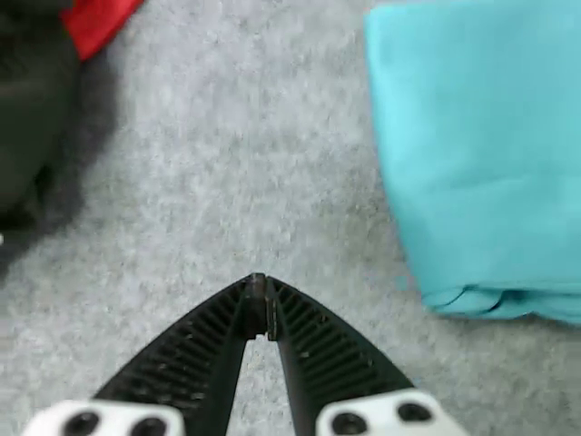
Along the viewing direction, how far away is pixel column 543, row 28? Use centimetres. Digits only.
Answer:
18.1
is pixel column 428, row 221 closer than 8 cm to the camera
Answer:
no
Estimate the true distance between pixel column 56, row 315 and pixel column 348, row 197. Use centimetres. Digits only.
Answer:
14.3
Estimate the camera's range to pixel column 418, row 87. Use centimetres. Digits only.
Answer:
18.0
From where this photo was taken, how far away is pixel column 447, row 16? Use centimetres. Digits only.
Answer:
18.3
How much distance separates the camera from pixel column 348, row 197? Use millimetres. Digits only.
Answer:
187
